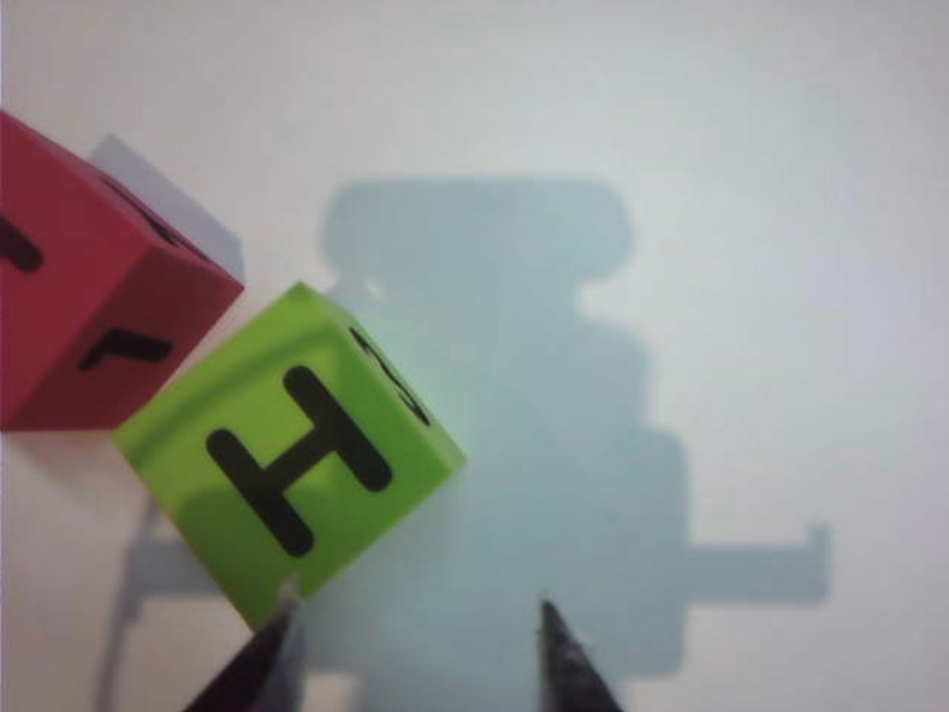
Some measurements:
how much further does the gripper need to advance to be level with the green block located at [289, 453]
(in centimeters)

4.4 cm

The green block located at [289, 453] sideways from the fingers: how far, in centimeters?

3.1 cm left

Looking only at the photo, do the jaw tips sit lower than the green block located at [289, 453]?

yes

